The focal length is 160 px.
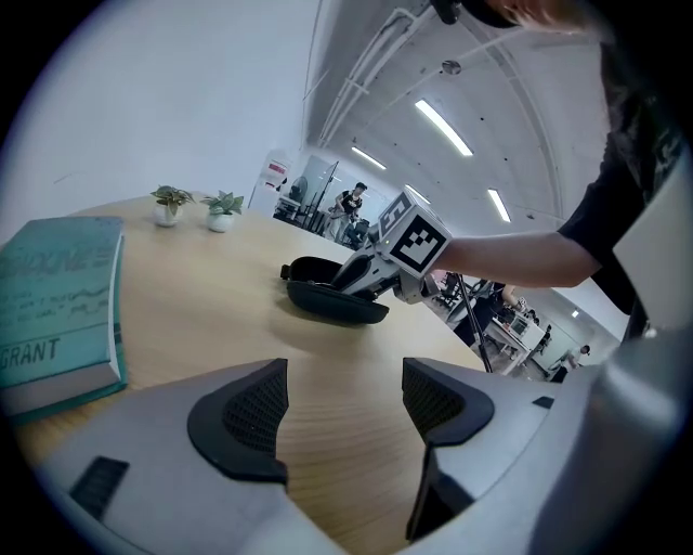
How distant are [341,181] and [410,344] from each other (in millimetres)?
5419

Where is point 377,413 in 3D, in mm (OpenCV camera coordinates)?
(30, 134, 132)

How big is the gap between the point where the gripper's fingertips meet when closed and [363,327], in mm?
158

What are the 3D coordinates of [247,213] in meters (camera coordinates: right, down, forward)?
(-0.405, -0.260, 0.582)

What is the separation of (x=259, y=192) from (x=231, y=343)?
2130 mm

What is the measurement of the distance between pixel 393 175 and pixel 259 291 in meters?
5.714

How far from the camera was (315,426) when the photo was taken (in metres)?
0.101

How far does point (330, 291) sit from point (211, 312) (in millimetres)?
140

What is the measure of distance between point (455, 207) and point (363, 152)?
11.434 feet

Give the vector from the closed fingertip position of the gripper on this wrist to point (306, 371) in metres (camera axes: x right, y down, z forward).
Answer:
(-0.048, 0.040, 0.036)

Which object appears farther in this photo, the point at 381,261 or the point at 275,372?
the point at 381,261

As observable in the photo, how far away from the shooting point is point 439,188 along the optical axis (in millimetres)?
4583

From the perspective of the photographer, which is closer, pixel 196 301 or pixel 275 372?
pixel 275 372

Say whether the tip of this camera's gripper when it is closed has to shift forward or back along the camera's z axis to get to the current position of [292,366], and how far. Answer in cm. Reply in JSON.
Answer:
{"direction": "forward", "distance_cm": 3.3}

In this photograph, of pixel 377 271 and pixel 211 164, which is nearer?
pixel 377 271

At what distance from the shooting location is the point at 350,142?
13.899ft

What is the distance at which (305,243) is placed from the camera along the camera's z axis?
22.54 inches

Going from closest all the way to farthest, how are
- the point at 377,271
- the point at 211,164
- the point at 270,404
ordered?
the point at 270,404 < the point at 377,271 < the point at 211,164

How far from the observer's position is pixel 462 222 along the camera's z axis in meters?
4.510

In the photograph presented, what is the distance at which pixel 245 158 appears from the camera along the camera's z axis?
102.8 centimetres

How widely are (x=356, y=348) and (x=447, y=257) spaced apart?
0.583ft

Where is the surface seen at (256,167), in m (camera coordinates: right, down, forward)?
(-0.938, -1.129, 1.376)

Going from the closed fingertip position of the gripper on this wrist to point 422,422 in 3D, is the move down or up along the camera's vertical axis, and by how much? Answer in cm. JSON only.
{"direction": "down", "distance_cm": 1.9}

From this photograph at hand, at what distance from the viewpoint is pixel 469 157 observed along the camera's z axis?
2.804 m

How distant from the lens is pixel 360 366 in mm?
183

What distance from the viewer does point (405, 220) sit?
16.4 cm

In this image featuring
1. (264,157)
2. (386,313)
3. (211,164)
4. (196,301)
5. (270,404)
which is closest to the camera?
(270,404)
